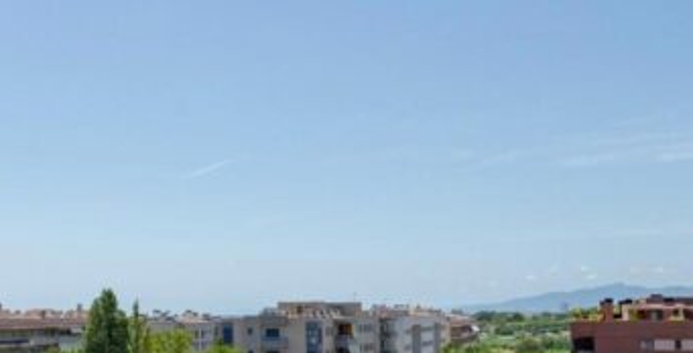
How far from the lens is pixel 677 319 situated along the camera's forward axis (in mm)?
64093

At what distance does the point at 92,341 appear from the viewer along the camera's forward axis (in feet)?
207

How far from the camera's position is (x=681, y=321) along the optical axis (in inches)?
2483

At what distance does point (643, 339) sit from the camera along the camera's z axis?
63.0 metres
